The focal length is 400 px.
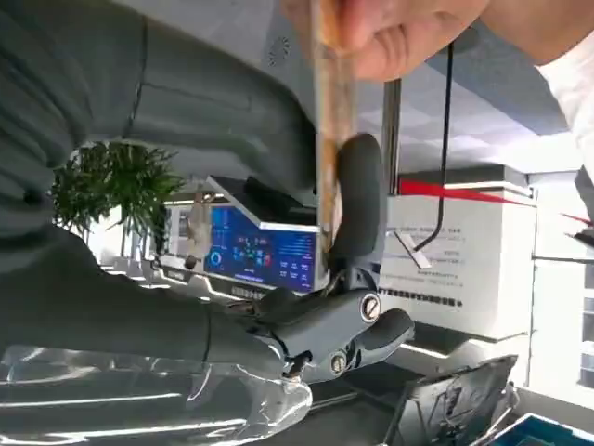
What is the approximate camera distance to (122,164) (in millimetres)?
2510

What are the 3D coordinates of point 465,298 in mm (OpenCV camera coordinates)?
(2106, 946, 4851)

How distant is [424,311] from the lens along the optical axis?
525.1 cm

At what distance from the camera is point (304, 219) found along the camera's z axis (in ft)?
3.470

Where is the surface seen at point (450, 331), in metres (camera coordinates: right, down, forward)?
(1.956, 1.377, 4.949)

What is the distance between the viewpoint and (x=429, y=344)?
202.00 inches

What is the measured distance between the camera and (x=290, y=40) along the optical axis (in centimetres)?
121.0

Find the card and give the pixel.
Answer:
[333, 138]

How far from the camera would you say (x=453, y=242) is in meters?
5.027

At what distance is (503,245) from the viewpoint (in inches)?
181.44

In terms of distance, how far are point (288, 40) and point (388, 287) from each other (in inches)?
192.95

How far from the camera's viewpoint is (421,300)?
17.386 ft
